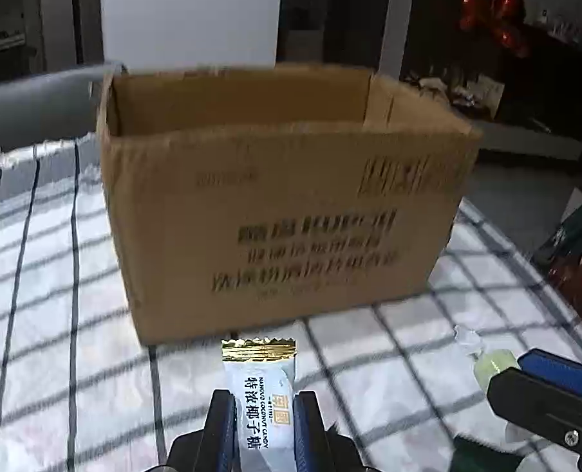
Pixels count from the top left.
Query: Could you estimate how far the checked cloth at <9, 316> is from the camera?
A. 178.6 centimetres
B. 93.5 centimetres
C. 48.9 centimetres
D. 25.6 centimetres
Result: D. 25.6 centimetres
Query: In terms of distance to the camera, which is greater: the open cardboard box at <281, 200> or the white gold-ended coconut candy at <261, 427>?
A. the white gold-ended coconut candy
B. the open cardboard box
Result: B. the open cardboard box
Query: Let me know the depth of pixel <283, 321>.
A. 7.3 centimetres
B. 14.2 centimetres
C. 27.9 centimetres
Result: C. 27.9 centimetres
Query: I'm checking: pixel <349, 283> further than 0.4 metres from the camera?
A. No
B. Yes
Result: A. No
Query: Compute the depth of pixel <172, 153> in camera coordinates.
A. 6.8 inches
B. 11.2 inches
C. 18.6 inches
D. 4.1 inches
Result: A. 6.8 inches
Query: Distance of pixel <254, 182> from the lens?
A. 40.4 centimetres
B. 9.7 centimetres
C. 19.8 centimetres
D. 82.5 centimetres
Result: C. 19.8 centimetres
